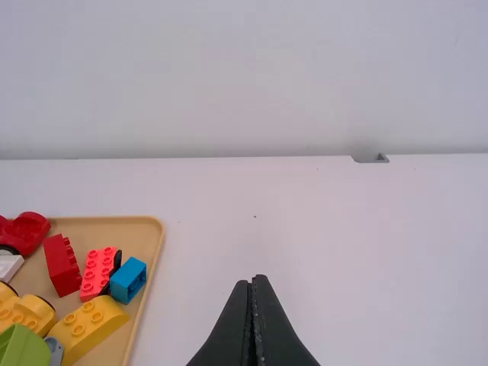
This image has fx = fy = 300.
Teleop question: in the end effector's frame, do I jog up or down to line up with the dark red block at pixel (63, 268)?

Down

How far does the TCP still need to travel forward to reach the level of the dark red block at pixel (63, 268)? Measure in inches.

6.1 in

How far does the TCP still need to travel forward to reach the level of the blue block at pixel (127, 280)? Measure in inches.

5.7 in

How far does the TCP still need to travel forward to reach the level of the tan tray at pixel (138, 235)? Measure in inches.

9.3 in

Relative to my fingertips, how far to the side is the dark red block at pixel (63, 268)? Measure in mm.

Left: 185 mm

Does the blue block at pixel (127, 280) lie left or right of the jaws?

Left

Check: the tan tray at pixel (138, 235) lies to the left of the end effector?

Yes

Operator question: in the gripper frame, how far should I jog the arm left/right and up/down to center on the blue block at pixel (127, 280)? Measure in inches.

Left: 4.6 in; down: 5.2 in

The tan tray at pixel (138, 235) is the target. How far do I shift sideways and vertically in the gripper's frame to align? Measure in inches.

Left: 5.6 in; down: 5.8 in

